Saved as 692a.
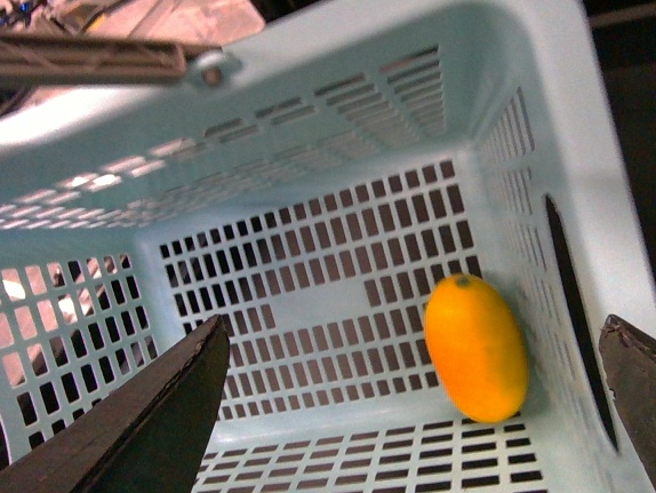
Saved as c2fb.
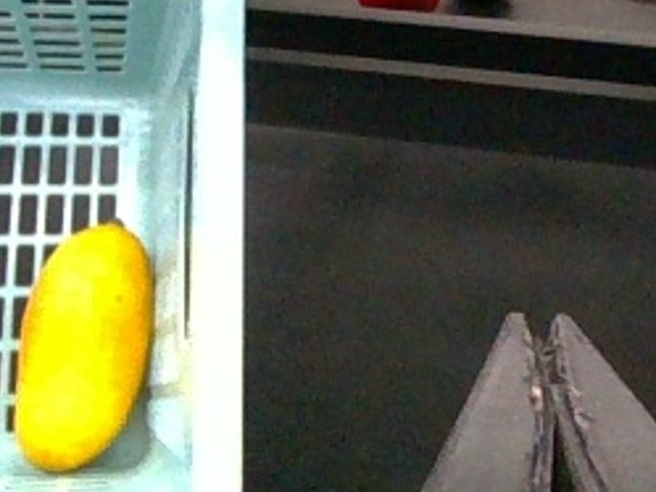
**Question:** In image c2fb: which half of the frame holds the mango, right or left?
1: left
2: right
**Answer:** 1

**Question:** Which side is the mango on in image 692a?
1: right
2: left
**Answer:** 1

